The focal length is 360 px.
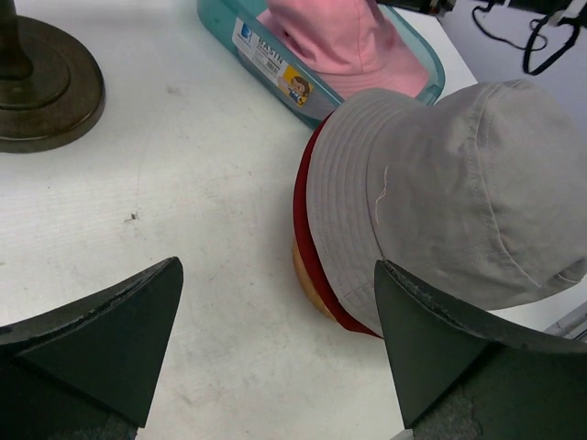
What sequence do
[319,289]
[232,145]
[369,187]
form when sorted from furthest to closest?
[232,145] → [319,289] → [369,187]

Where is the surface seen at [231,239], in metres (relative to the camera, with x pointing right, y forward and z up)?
(-0.062, 0.376, -0.016)

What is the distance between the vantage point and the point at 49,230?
1.022ft

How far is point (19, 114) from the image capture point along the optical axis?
31.9cm

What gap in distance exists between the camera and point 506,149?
0.712 feet

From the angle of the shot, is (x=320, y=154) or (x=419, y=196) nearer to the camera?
(x=419, y=196)

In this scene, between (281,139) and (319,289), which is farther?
(281,139)

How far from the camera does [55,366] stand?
0.07 meters

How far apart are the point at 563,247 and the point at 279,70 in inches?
13.77

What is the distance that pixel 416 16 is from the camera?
0.74 metres

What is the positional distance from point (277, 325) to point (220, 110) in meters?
0.26

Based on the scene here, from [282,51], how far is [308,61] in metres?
0.04

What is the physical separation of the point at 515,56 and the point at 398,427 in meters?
0.73

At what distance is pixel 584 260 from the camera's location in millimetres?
234

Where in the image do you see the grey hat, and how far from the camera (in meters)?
(459, 183), 0.221 meters

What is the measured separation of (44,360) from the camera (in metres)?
0.07

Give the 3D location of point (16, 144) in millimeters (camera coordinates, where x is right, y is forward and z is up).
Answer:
(-245, 317, 71)

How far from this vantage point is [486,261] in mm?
226
